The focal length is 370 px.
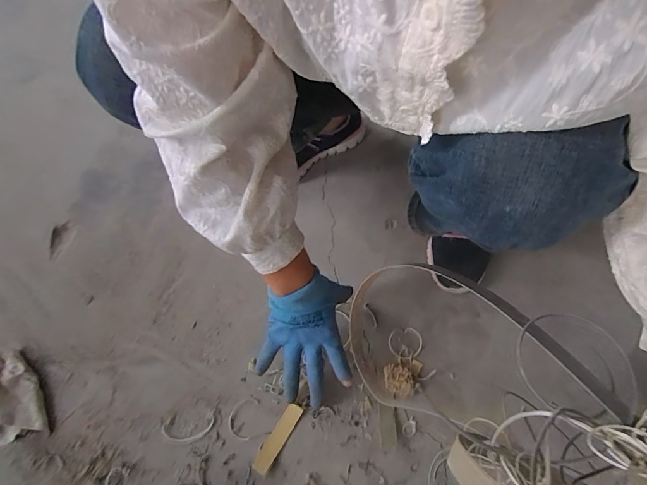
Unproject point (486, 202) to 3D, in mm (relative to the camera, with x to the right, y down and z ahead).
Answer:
(112, -28, 244)

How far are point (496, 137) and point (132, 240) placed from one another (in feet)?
2.096

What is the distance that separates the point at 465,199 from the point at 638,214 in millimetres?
148

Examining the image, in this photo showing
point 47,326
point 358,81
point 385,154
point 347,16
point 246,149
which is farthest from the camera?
point 385,154

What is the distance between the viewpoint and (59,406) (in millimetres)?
559

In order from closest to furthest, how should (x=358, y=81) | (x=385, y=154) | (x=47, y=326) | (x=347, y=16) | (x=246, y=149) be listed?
(x=347, y=16)
(x=358, y=81)
(x=246, y=149)
(x=47, y=326)
(x=385, y=154)

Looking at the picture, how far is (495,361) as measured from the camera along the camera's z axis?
1.700ft

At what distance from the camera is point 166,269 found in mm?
648

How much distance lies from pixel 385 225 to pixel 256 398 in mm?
350

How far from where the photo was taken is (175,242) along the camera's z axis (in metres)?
0.669

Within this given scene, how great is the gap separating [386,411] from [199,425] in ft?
0.840

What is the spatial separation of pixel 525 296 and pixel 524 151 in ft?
1.602

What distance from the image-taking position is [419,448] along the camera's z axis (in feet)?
1.593

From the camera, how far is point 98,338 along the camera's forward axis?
0.602 m

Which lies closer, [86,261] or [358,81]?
[358,81]

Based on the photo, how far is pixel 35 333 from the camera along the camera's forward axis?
61.5 cm

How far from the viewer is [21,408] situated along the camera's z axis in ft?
1.803

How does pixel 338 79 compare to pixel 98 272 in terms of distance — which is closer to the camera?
pixel 338 79

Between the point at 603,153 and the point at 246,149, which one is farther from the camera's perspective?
the point at 246,149

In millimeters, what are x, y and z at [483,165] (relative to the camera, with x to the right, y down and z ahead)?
(105, -51, 234)

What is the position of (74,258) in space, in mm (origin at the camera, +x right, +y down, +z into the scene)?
(-414, 27, 678)

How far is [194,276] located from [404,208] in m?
0.382

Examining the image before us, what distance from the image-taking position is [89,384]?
1.864 ft
